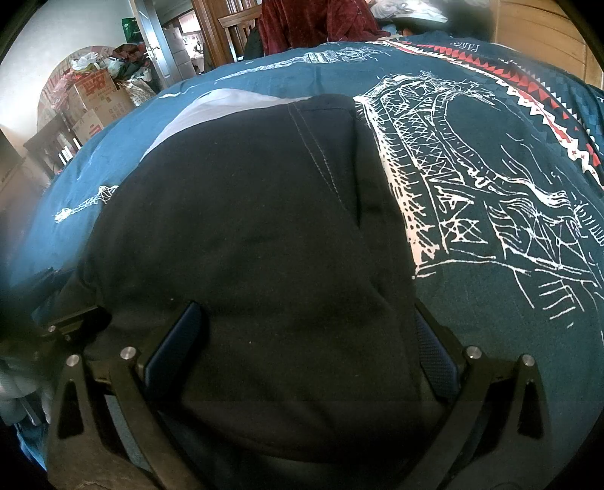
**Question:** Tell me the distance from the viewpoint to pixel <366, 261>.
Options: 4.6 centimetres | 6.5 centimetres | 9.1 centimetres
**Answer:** 9.1 centimetres

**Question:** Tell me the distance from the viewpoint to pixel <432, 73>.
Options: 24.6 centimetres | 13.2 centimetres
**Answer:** 24.6 centimetres

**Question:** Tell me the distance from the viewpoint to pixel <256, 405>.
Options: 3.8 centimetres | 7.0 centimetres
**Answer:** 7.0 centimetres

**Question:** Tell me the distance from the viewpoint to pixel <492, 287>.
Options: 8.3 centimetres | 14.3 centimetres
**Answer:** 8.3 centimetres

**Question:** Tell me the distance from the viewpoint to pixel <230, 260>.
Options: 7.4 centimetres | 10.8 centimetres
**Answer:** 10.8 centimetres

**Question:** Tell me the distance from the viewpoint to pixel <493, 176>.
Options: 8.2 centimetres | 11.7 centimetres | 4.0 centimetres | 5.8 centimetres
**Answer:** 11.7 centimetres

